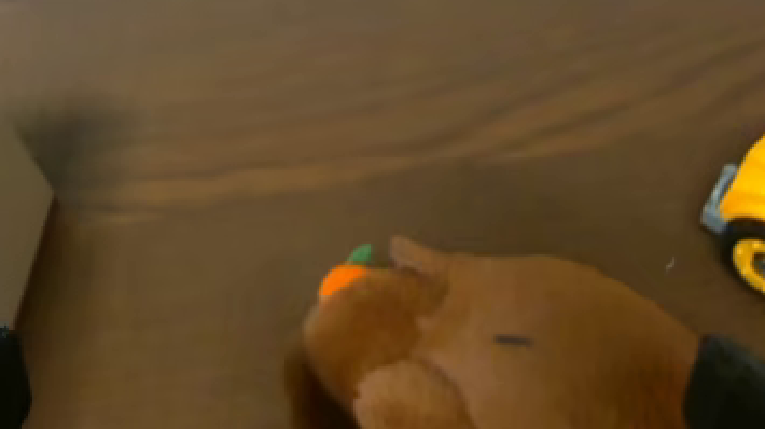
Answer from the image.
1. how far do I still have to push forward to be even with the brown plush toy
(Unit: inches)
1.8 inches
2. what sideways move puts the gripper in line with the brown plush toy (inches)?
right by 1.2 inches
